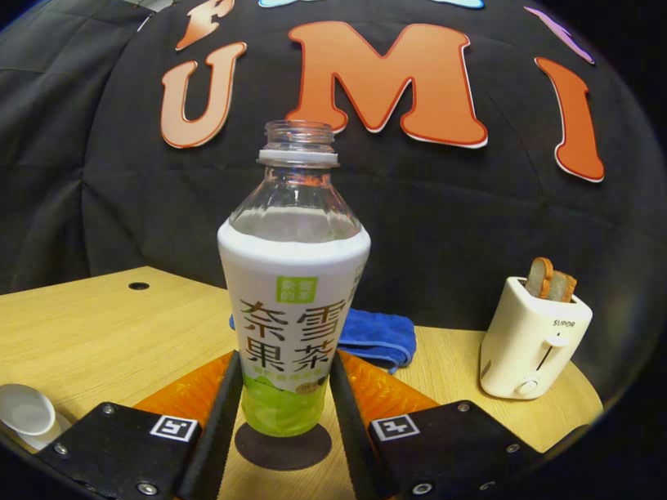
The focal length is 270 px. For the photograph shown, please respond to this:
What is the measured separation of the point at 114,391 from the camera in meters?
0.177

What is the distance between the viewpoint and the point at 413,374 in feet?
1.052

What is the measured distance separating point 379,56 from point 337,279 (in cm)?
46.3

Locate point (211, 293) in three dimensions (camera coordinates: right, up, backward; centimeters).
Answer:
(-25.5, -10.8, -51.0)

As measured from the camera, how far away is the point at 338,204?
9.0 centimetres

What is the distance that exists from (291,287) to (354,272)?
0.022m

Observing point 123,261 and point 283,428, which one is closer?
point 283,428

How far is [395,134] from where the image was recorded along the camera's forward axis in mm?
369

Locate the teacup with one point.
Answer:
(24, 411)

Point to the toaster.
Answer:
[534,341]

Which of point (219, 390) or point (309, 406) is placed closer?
point (219, 390)

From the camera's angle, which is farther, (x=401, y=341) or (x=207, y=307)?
(x=207, y=307)

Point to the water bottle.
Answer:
(294, 284)

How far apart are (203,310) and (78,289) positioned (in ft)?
1.108

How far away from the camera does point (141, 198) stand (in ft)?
1.790

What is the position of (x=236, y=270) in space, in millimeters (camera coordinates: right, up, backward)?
(-30, -8, -79)

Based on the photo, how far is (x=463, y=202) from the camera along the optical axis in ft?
1.221

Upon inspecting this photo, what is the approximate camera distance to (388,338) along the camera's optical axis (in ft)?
1.180

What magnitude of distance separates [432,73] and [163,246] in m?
0.719

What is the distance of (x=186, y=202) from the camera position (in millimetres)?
510
